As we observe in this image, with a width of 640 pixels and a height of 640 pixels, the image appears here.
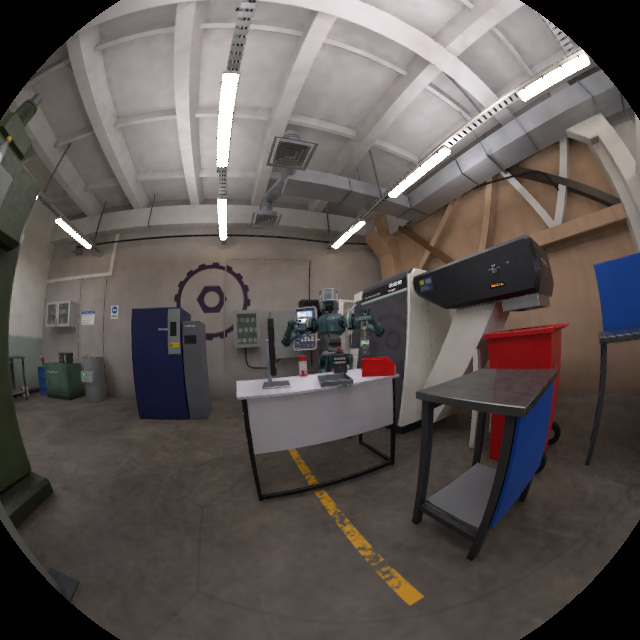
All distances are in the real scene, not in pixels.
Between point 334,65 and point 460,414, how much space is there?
472.7 centimetres

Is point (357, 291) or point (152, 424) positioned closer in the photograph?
point (152, 424)

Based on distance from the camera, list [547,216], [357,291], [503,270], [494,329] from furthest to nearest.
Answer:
1. [357,291]
2. [547,216]
3. [494,329]
4. [503,270]

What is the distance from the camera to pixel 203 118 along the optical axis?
2192 mm

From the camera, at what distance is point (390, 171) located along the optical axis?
13.013 feet

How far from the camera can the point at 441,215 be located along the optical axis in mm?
3780

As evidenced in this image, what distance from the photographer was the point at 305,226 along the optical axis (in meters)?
4.897

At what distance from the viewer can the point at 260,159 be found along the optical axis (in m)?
3.323

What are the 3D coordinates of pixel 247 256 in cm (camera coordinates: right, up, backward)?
(-156.0, 136.7, -459.7)

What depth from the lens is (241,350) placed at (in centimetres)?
434.8

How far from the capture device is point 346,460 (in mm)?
1651

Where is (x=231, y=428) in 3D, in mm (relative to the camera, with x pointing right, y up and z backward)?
(-1098, -1346, -2454)

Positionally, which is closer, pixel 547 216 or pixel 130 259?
pixel 547 216

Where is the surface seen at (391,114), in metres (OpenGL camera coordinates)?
(1.026, 2.949, -2.200)

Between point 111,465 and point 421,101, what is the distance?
18.991 feet

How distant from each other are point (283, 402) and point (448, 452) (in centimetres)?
144.5

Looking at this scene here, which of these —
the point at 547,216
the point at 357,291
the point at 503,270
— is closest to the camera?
the point at 503,270

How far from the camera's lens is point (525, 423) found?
0.469 m

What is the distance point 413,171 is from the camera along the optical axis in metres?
2.405

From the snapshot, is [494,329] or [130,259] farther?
[130,259]

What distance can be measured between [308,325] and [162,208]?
14.427 feet

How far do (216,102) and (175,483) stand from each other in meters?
4.470

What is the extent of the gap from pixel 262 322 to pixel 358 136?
3964mm
